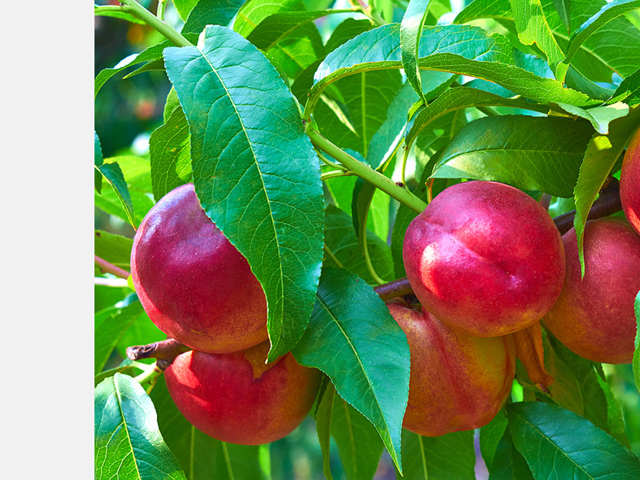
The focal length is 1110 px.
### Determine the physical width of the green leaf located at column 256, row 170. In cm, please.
4 cm.

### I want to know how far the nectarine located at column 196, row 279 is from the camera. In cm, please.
44 cm.

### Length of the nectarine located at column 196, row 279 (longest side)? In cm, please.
7 cm.

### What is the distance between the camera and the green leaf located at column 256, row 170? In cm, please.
41 cm.

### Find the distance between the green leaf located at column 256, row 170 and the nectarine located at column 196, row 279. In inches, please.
2 in.

